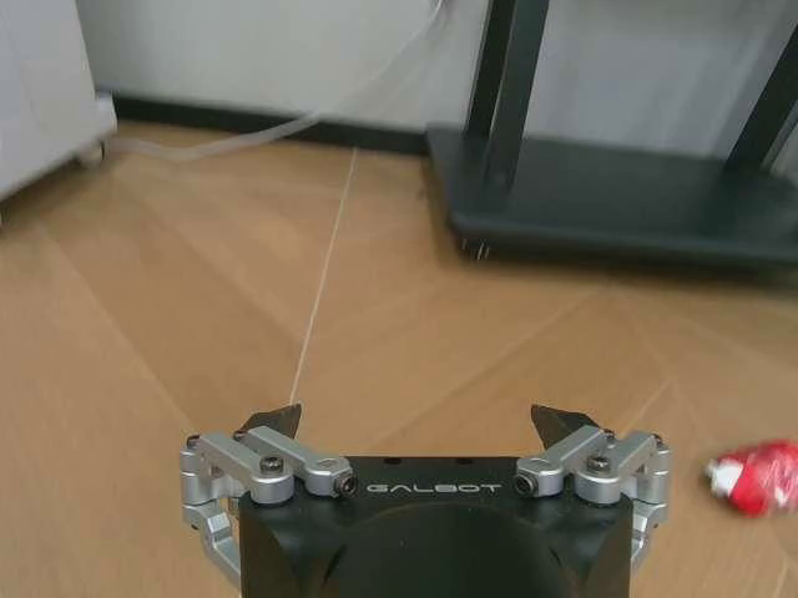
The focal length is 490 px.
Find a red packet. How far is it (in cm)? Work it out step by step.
Pixel: (758, 474)
Endpoints: (749, 446), (761, 514)
Apparent size = sqrt((761 - 749)**2 + (514 - 446)**2) = 69 px
True size ~ 5.9 cm
Depth = focal length * true size / apparent size = 490 * 5.9 / 69 = 41.9 cm
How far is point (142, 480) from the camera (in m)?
0.37
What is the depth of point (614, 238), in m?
0.64
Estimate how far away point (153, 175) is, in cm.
80.1
